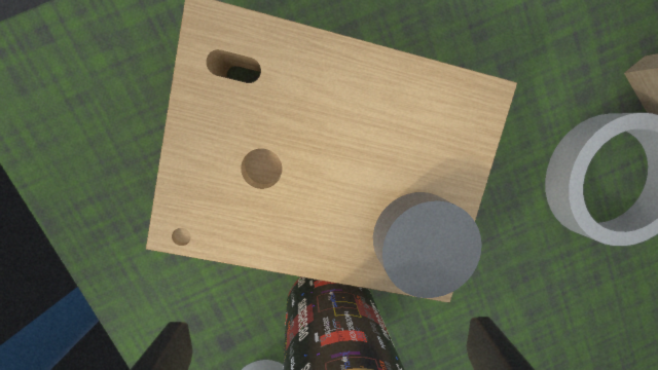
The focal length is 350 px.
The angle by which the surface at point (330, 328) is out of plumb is 0 degrees.
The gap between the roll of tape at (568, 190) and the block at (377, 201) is 0.08 m.
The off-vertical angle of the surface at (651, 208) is 0 degrees.
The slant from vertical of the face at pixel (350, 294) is 0 degrees.
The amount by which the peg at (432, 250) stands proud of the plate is 0.02 m.
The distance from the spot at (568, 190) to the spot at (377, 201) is 0.15 m.
